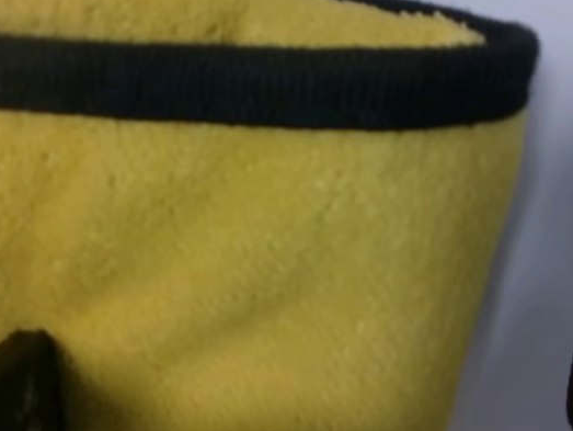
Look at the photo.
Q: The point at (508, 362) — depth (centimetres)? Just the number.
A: 12.4
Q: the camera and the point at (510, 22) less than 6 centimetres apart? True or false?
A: false
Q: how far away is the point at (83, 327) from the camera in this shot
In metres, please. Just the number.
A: 0.107
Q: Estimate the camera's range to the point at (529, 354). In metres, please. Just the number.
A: 0.123
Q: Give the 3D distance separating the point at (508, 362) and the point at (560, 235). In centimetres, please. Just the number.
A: 2.7
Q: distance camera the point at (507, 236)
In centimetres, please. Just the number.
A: 11.4
